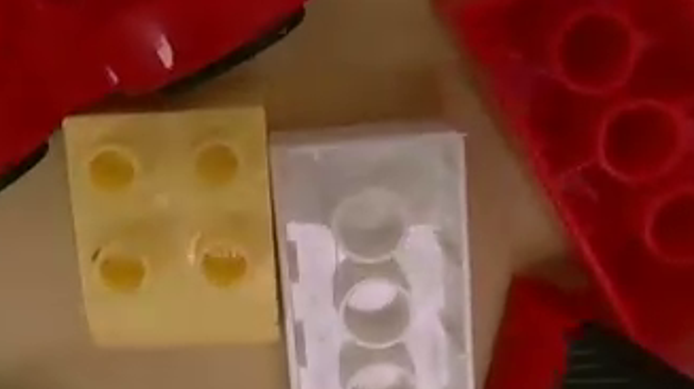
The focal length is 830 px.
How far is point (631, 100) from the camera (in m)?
0.124
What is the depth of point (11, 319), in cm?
16.1
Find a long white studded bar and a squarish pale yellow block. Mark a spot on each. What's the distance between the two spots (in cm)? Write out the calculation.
Long white studded bar: pixel (378, 345), depth ≈ 14.1 cm
Squarish pale yellow block: pixel (175, 228), depth ≈ 13.3 cm
Difference across the image ≈ 4.0 cm
Depth difference = 14.1 − 13.3 = 0.8 cm
Straight-line distance = √(difference across the image² + depth difference²) = √(4.0² + 0.8²) = 4.1 cm
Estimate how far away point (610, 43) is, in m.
0.125
